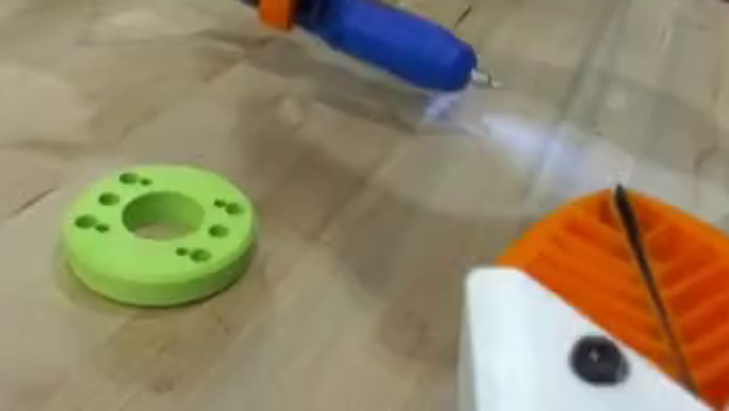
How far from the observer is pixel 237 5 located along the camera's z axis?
633mm

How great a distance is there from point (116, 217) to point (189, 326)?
68 mm

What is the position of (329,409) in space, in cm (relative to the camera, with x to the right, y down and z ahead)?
(-1.4, 8.8, 33.6)

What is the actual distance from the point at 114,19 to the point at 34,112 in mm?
134

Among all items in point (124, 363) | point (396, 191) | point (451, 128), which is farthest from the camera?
point (451, 128)

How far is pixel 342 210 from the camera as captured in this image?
44.3 cm

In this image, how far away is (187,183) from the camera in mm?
412

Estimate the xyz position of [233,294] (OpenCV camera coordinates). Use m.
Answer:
(-0.063, 0.043, 0.381)

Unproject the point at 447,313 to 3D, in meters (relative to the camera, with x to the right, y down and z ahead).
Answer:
(0.043, 0.055, 0.390)

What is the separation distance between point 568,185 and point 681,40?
0.317 meters

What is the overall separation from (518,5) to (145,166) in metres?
0.438

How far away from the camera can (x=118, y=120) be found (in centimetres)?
48.5

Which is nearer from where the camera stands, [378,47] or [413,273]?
[413,273]

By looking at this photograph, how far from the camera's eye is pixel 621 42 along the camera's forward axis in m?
0.690

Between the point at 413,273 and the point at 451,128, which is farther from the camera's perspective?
the point at 451,128

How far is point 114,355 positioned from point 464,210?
21.2cm

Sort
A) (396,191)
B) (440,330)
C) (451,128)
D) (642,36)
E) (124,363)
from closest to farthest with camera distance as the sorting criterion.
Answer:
(124,363) < (440,330) < (396,191) < (451,128) < (642,36)

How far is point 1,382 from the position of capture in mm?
329

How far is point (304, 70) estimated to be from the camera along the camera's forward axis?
56.5 cm

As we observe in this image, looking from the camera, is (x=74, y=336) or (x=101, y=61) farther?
(x=101, y=61)

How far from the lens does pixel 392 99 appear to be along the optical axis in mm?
549

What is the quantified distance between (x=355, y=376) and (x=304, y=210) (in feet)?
0.387

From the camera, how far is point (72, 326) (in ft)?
1.165
